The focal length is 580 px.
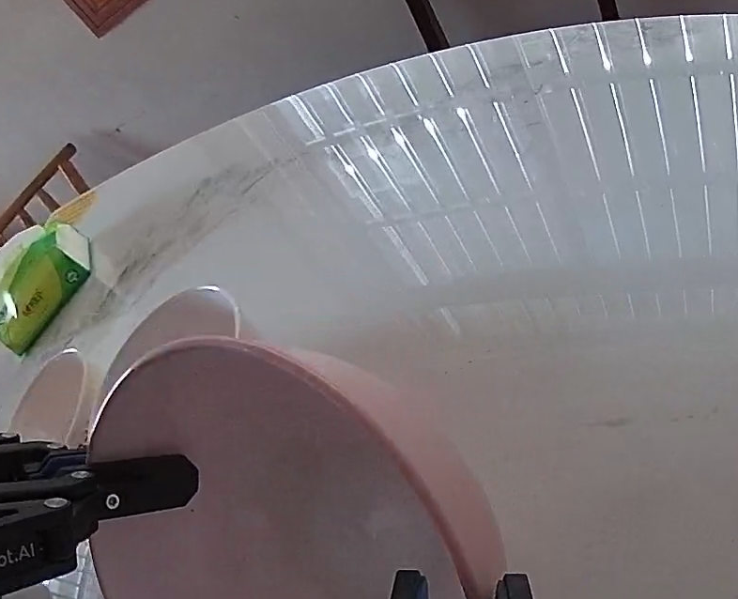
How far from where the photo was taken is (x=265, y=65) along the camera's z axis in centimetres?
119.1

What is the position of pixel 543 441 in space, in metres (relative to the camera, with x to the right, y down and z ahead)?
(0.071, 0.057, 0.222)

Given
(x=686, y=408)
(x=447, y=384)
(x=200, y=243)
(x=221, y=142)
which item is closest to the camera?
(x=686, y=408)

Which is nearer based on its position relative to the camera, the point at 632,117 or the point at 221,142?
the point at 632,117

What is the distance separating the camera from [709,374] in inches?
7.96

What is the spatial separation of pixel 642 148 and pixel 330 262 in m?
0.200

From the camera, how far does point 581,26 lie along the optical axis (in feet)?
1.361

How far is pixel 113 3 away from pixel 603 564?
1.391 metres

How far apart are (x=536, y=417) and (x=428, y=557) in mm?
106

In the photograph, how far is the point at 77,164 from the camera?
1573mm

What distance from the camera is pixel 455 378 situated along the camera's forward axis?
0.264 metres

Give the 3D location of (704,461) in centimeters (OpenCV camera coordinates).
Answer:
(12.5, 5.6, 18.3)

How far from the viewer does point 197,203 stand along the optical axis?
0.537m

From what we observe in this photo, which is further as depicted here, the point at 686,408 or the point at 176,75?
the point at 176,75

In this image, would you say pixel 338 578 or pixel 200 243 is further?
pixel 200 243

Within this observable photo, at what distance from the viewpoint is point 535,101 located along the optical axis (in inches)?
14.66

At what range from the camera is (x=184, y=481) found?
0.580ft

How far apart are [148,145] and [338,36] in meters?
0.647

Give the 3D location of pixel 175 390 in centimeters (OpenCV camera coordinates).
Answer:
(-5.9, 2.5, 16.6)

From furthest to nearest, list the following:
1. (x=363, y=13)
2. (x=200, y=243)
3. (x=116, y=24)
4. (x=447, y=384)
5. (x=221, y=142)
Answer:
(x=116, y=24), (x=363, y=13), (x=221, y=142), (x=200, y=243), (x=447, y=384)

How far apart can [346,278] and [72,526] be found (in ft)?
0.776

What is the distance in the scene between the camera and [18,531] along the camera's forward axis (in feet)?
0.377

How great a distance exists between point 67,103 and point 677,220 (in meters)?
1.578
